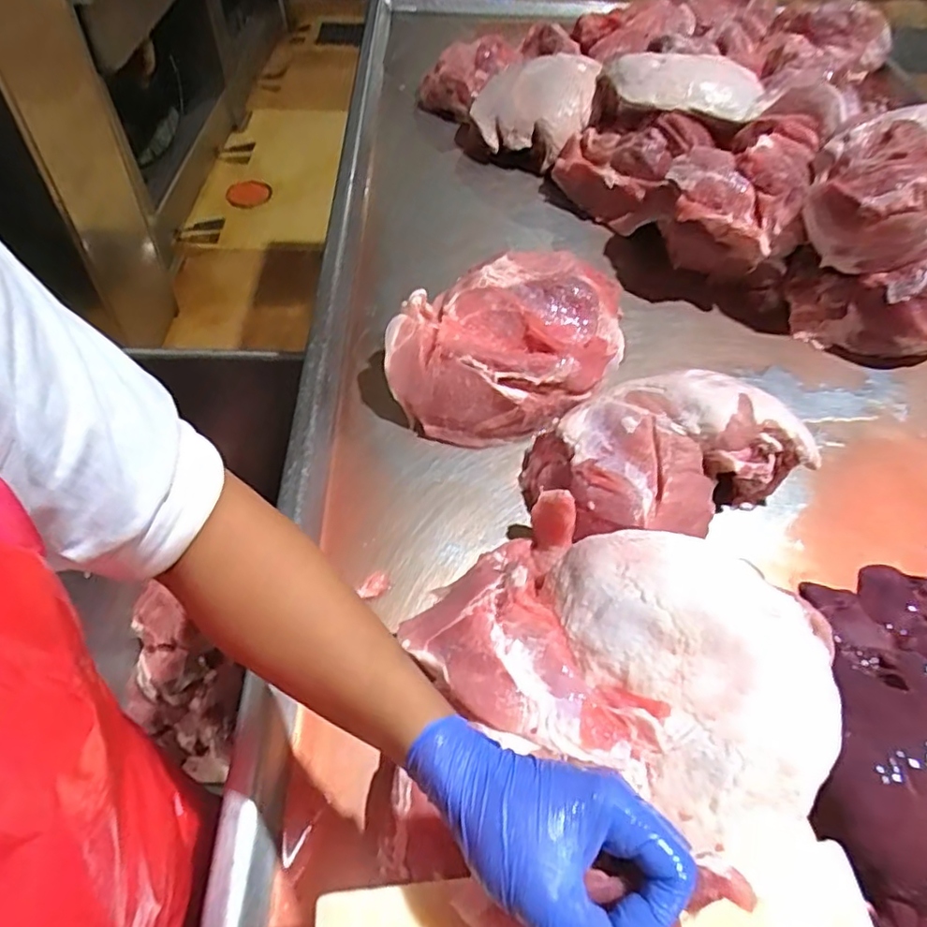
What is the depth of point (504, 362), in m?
0.681
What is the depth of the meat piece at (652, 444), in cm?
61.1
